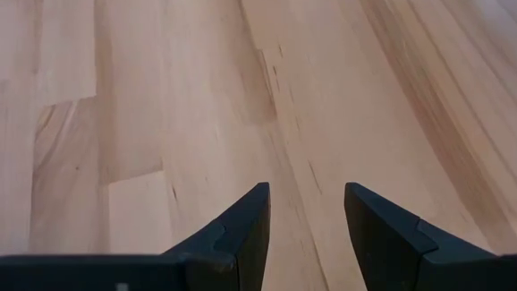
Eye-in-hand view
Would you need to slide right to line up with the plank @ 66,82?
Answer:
No.
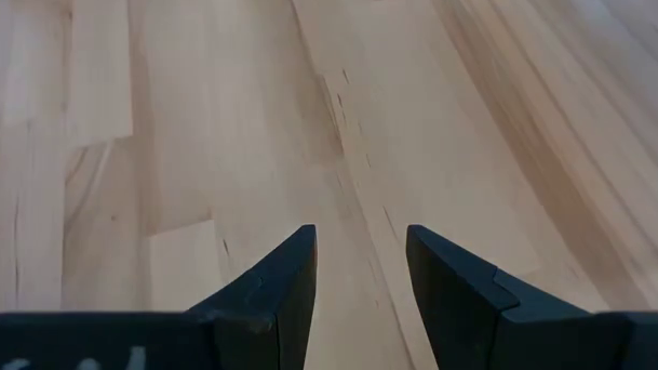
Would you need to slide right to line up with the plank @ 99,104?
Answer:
No.
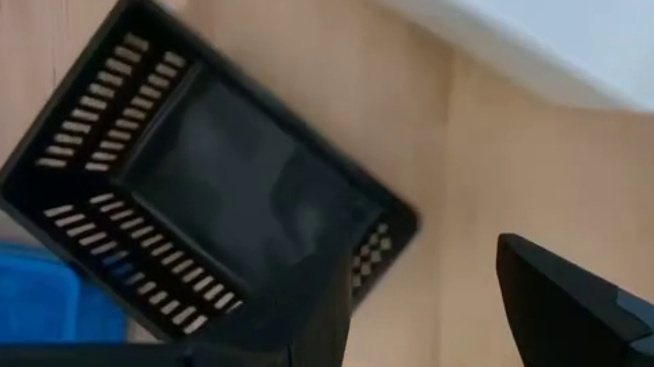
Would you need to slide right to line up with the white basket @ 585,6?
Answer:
Yes.
